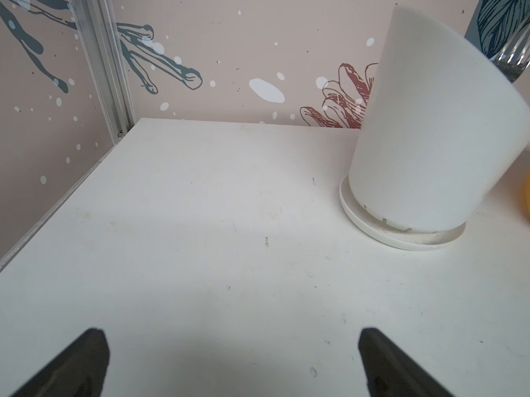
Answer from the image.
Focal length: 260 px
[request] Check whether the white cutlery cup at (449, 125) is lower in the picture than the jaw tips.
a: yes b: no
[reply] b
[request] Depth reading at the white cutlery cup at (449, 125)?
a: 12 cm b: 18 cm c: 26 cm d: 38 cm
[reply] b
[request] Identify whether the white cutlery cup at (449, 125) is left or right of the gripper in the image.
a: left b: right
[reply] b
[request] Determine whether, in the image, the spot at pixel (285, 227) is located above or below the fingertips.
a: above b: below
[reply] a
